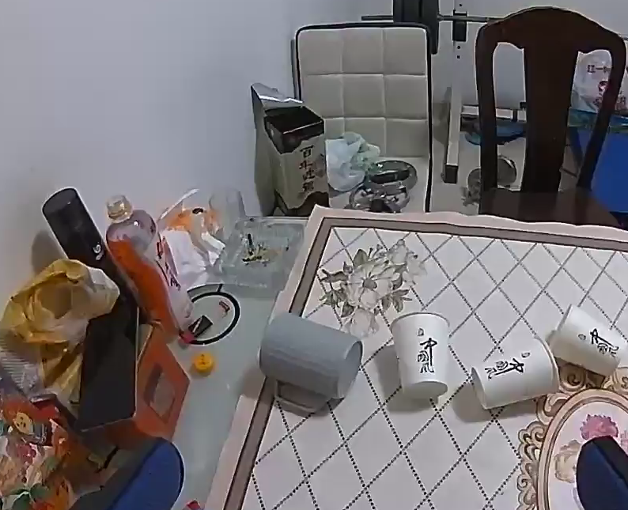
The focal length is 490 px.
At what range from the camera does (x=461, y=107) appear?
230.2cm

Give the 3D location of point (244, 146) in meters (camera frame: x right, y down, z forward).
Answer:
(-0.172, -0.266, 1.168)

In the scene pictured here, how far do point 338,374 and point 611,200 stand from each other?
145.4 centimetres

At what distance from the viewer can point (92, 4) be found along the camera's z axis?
59.7cm

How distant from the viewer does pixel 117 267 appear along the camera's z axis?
598 mm

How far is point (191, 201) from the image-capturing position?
0.813m

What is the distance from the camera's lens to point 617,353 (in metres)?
0.490

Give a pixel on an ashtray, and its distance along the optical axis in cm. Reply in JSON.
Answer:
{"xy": [253, 256], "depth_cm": 76.9}

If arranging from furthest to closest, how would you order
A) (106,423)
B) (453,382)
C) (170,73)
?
(170,73)
(453,382)
(106,423)

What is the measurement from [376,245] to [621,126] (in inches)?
67.49

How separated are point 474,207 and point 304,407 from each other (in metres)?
1.476

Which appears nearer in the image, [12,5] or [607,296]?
[12,5]

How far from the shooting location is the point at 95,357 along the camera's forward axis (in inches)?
20.43

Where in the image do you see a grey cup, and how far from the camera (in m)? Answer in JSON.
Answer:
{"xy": [310, 359], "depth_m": 0.537}

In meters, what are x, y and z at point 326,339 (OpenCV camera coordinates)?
(0.013, 0.096, 0.547)

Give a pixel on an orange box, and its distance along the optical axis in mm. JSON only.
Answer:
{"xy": [134, 394], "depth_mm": 471}

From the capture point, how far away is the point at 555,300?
62.5cm

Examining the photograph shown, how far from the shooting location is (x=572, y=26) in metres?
1.034

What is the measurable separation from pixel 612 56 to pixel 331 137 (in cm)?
86.7

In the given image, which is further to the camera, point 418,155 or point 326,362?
point 418,155
